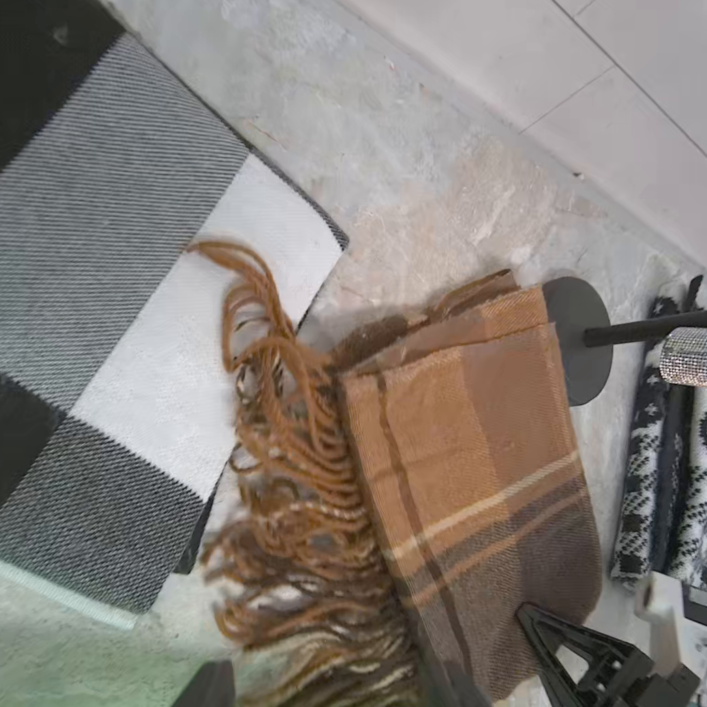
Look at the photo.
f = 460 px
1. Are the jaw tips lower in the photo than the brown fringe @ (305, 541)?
Yes.
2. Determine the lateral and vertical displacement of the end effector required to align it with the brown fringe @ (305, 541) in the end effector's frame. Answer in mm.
The in-plane displacement from the gripper axis to the brown fringe @ (305, 541) amounts to 21 millimetres left and 103 millimetres down.
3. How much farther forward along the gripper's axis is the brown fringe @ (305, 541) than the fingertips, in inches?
To be level with the brown fringe @ (305, 541), the gripper must still advance 6 inches.
